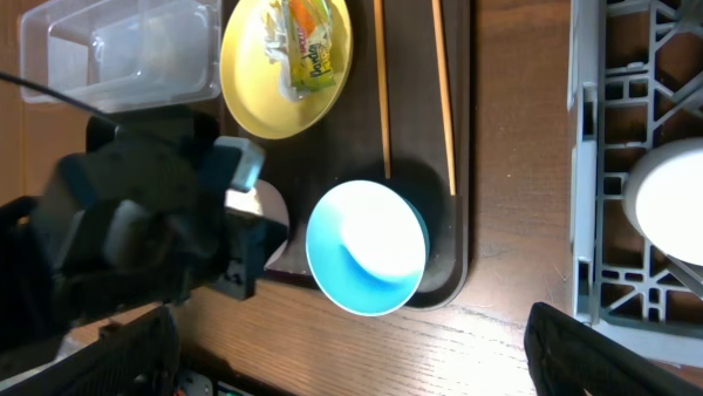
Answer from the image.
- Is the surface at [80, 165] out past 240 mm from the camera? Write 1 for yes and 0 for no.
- 0
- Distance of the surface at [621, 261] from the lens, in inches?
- roughly 10.8 in
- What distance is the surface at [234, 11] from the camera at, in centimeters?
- roughly 43.8 cm
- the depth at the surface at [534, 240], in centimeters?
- roughly 30.9 cm
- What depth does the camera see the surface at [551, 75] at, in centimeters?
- roughly 29.9 cm
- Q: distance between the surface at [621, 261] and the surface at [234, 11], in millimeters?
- roughly 453 mm
